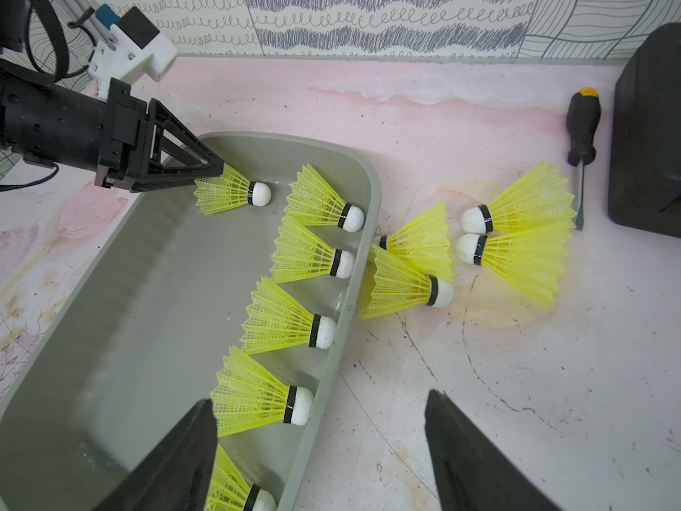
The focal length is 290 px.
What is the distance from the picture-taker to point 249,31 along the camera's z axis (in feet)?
1.589

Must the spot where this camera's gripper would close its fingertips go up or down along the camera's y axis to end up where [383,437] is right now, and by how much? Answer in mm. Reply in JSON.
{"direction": "down", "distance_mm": 83}

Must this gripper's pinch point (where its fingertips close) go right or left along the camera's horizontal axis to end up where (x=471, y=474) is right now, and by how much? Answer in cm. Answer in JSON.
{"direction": "right", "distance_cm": 3.8}

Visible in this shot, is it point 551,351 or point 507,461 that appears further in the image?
point 551,351

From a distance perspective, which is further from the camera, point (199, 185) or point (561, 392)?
point (199, 185)

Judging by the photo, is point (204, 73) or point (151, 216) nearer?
point (151, 216)

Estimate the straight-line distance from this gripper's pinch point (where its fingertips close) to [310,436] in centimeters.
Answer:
10.2

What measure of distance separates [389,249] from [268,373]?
0.145m

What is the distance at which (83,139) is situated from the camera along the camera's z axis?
0.206 m

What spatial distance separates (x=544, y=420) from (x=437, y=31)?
0.448 m

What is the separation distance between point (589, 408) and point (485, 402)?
68 mm

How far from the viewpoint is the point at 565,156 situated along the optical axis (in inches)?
12.44

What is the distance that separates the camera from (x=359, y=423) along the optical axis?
0.772 feet

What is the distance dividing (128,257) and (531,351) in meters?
0.388

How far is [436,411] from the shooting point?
3.60 inches

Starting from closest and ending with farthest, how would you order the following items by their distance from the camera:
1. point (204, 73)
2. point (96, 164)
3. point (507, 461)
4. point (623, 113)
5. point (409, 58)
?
point (507, 461), point (96, 164), point (623, 113), point (409, 58), point (204, 73)

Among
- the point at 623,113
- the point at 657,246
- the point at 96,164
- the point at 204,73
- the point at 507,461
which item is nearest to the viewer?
the point at 507,461

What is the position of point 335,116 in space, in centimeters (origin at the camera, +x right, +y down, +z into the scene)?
(-0.9, -18.0, 39.3)

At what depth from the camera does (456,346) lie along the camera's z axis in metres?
0.252

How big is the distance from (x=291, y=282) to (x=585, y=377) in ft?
0.814

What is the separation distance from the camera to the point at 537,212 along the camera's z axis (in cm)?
25.1

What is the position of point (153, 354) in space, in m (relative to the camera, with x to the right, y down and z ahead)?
(-0.192, 0.094, 0.279)

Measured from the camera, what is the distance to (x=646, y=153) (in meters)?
0.245

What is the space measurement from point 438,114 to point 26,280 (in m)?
0.574

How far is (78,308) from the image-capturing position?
0.825 ft

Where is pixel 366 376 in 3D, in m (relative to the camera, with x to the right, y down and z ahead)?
(0.021, 0.096, 0.250)

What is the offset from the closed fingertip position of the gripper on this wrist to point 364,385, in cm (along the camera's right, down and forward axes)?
(2.7, 5.3, 15.1)
